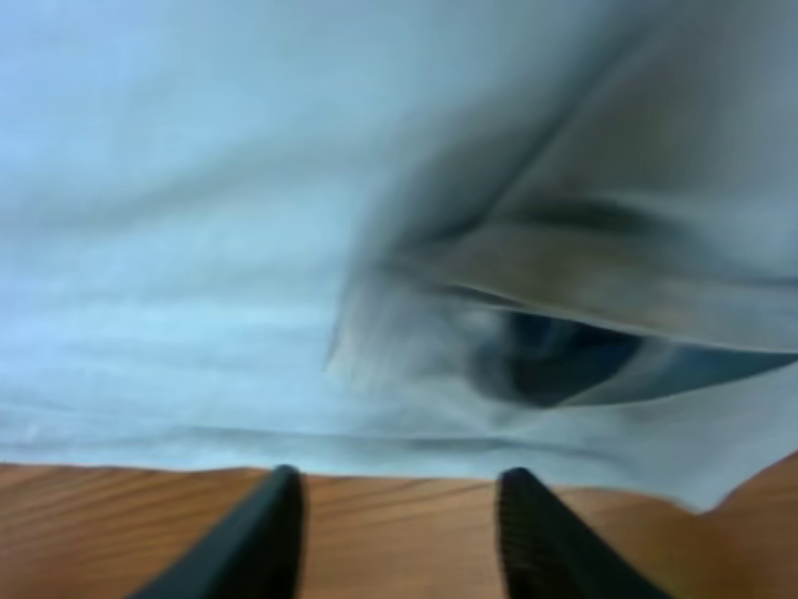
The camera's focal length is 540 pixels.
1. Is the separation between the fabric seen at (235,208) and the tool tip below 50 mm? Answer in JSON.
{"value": false}
